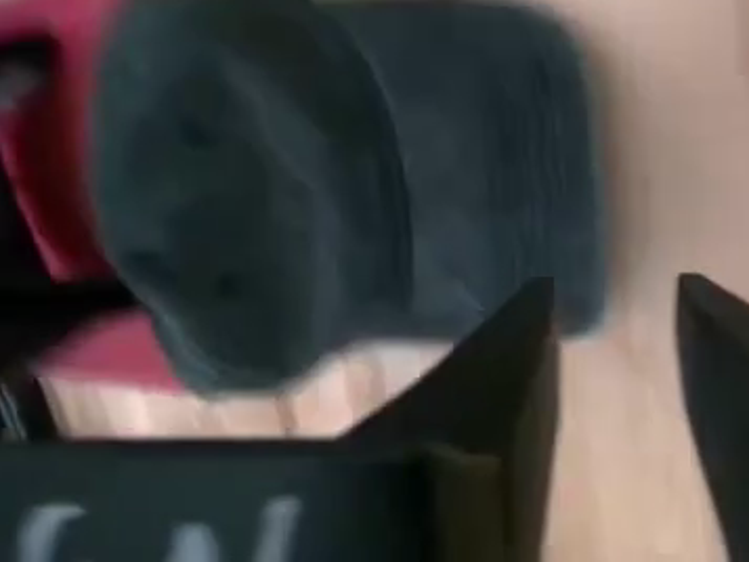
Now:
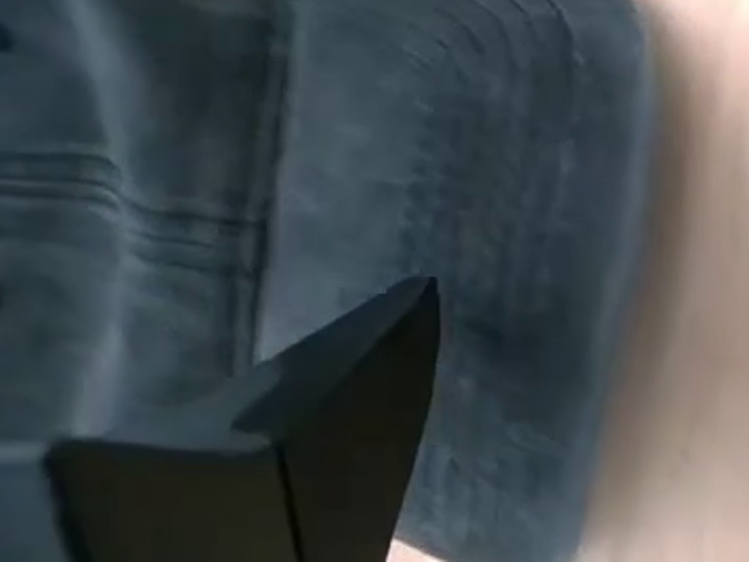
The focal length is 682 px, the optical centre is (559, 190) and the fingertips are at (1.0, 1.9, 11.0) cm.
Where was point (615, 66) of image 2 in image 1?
[570, 76]
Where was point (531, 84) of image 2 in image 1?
[530, 90]
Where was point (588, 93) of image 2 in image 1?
[559, 89]
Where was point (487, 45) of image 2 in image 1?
[498, 71]
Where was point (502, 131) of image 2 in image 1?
[523, 117]
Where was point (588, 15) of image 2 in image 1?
[550, 51]
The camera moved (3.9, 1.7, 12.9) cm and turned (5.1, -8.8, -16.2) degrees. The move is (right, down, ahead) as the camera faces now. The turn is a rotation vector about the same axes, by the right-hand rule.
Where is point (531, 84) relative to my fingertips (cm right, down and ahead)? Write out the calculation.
In image 1: (530, 90)
Lens distortion: small
Without the rotation = (530, 90) rotated by (-5.1, 8.8, 16.2) degrees = (654, 161)
Shift in x = 654 - 531 = 123 px
Pixels from centre = 654 - 559 = 95 px
Depth = (focal length * move right - pixels from centre * move ahead) / shift = (682 * 3.9 - 95 * 12.9) / 123 = (2659.8 - 1225.5) / 123 = 1434.3 / 123 = 11.7 cm
Right of the camera = (x - centre x) * depth / focal length = (531 - 559) * 11.7 / 682 = -0.5 cm
Down from the camera = (y - centre y) * depth / focal length = (84 - 190) * 11.7 / 682 = -1.8 cm
Offset = (right, down, depth) - fingertips = (-0.5, -1.8, 11.7) - (1.0, 1.9, 11.0) = (-1.5, -3.7, 0.7) cm
Would the fingertips close on that exact spot? no
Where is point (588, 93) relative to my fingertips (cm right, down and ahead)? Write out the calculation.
In image 1: (559, 89)
Lens distortion: small
Without the rotation = (559, 89) rotated by (-5.1, 8.8, 16.2) degrees = (683, 168)
Shift in x = 683 - 588 = 95 px
Pixels from centre = 683 - 559 = 124 px
Depth = (focal length * move right - pixels from centre * move ahead) / shift = (682 * 3.9 - 124 * 12.9) / 95 = (2659.8 - 1599.6) / 95 = 1060.2 / 95 = 11.2 cm
Right of the camera = (x - centre x) * depth / focal length = (588 - 559) * 11.2 / 682 = 0.5 cm
Down from the camera = (y - centre y) * depth / focal length = (93 - 190) * 11.2 / 682 = -1.6 cm
Offset = (right, down, depth) - fingertips = (0.5, -1.6, 11.2) - (1.0, 1.9, 11.0) = (-0.5, -3.5, 0.2) cm
Would the fingertips close on that exact spot? no
